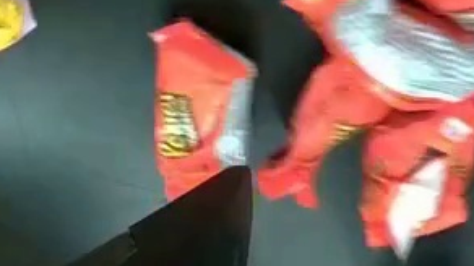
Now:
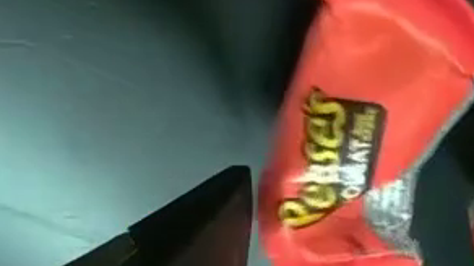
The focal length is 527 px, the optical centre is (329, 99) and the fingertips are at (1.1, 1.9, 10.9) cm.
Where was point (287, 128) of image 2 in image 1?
[155, 106]
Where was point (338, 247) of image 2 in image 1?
[198, 169]
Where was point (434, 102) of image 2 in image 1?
[213, 93]
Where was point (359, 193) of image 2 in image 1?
[198, 140]
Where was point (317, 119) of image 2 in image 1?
[163, 102]
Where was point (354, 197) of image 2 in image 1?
[196, 142]
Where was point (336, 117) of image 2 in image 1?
[171, 101]
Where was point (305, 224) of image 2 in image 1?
[175, 156]
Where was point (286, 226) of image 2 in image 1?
[162, 156]
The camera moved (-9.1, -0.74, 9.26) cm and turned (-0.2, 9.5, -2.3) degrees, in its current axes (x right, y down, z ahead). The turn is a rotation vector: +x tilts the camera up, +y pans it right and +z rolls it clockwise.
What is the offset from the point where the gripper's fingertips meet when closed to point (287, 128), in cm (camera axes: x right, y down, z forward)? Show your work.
Same point in image 1: (155, 106)
Lens distortion: small
Without the rotation = (155, 106) rotated by (0.2, -9.5, 2.3) degrees = (51, 95)
Shift in x = 51 - 287 = -236 px
Pixels from centre = 51 - 329 = -278 px
Depth = (focal length · move right - pixels from centre · move ahead) / shift = (527 · (-9.1) - (-278) · 9.26) / (-236) = (-4795.7 - (-2574.28)) / (-236) = -2221.42 / (-236) = 9.4 cm
Right of the camera = (x - centre x) · depth / focal length = (287 - 329) · 9.4 / 527 = -0.7 cm
Down from the camera = (y - centre y) · depth / focal length = (128 - 99) · 9.4 / 527 = 0.5 cm
From the fingertips = (right, down, depth) - fingertips = (-0.7, 0.5, 9.4) - (1.1, 1.9, 10.9) = (-1.8, -1.4, -1.5) cm
Between the fingers? maybe
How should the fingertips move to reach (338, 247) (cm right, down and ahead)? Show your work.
Same point in image 1: (198, 169)
Lens distortion: small
Without the rotation = (198, 169) rotated by (0.2, -9.5, 2.3) degrees = (97, 164)
Shift in x = 97 - 338 = -241 px
Pixels from centre = 97 - 329 = -232 px
Depth = (focal length · move right - pixels from centre · move ahead) / shift = (527 · (-9.1) - (-232) · 9.26) / (-241) = (-4795.7 - (-2148.32)) / (-241) = -2647.38 / (-241) = 11.0 cm
Right of the camera = (x - centre x) · depth / focal length = (338 - 329) · 11.0 / 527 = 0.2 cm
Down from the camera = (y - centre y) · depth / focal length = (247 - 99) · 11.0 / 527 = 3.1 cm
From the fingertips = (right, down, depth) - fingertips = (0.2, 3.1, 11.0) - (1.1, 1.9, 10.9) = (-0.9, 1.2, 0.1) cm
Between the fingers? maybe
